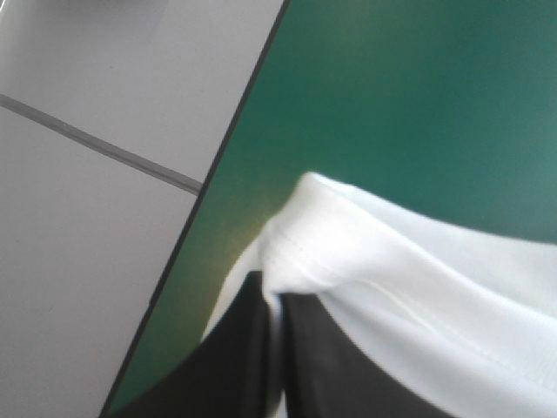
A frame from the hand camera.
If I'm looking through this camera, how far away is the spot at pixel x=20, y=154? Around 34.9 centimeters
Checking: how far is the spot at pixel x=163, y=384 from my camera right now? Around 6.7 centimeters
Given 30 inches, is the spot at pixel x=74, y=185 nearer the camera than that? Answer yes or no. Yes
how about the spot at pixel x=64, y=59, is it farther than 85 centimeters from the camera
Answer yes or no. No
